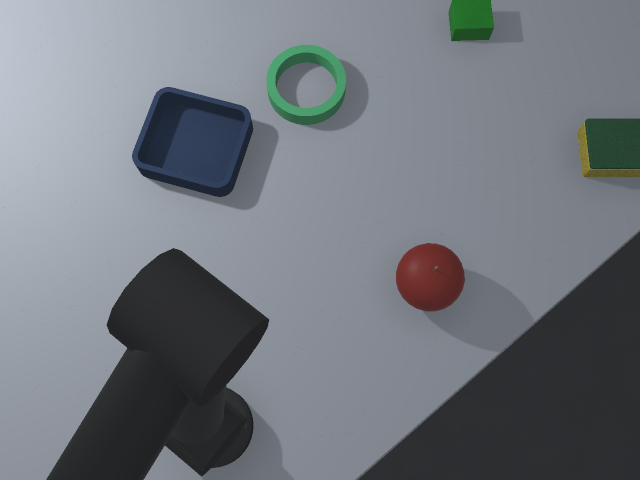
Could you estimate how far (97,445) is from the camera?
15.81 inches

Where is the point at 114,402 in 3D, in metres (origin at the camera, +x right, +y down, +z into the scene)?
(-0.117, 0.093, 0.404)

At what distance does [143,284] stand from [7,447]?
1.586 ft

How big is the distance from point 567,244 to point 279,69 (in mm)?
407

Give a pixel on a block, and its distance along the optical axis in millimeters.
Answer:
[470, 20], 887 millimeters

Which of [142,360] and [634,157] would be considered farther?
[634,157]

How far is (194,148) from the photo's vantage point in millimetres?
866

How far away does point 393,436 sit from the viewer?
77.3 cm

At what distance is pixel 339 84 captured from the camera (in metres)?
0.867

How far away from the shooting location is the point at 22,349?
800 millimetres

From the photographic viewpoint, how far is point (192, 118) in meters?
0.877

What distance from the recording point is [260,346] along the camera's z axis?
80.1cm

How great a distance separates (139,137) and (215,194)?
4.40 inches

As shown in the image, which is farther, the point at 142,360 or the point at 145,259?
the point at 145,259

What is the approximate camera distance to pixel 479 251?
832 millimetres

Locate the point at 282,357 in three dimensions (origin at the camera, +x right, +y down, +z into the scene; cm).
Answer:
(-4.2, 13.2, 79.7)

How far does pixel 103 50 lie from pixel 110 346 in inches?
14.97
